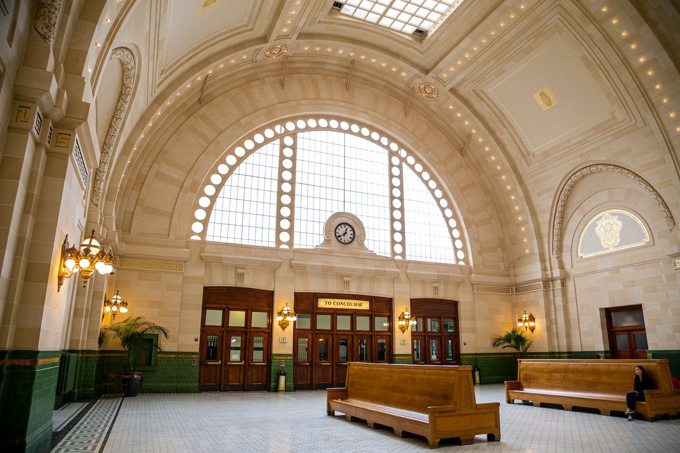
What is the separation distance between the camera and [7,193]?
6328 mm

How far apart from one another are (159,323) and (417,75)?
14.9 meters

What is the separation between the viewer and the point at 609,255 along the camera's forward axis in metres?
18.8

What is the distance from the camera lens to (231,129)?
19.0 m

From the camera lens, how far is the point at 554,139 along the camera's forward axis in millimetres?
19656

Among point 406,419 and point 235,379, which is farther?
point 235,379

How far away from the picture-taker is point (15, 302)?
6488 millimetres

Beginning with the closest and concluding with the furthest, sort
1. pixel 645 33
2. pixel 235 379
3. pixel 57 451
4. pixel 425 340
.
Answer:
pixel 57 451 → pixel 645 33 → pixel 235 379 → pixel 425 340

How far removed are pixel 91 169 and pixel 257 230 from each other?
9.54 meters

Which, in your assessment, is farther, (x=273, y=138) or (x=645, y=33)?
(x=273, y=138)

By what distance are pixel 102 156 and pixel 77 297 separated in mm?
4235

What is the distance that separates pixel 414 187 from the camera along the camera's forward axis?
22.5 meters

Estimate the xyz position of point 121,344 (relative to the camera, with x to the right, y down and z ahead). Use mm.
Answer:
(-7359, 3998, 15461)

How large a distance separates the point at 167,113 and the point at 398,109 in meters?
10.8

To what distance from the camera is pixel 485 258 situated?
74.4 feet

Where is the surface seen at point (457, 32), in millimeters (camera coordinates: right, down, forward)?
(4647, -7679, 18094)

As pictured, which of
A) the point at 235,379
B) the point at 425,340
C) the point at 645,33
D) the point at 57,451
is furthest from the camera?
the point at 425,340

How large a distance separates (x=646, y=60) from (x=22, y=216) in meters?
18.0

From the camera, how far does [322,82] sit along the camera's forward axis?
21.1m

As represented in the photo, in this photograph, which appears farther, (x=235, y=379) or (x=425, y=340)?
(x=425, y=340)

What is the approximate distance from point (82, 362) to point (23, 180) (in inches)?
355

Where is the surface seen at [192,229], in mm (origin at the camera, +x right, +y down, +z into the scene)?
(-5767, 124, 17859)

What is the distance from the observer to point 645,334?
1727 centimetres
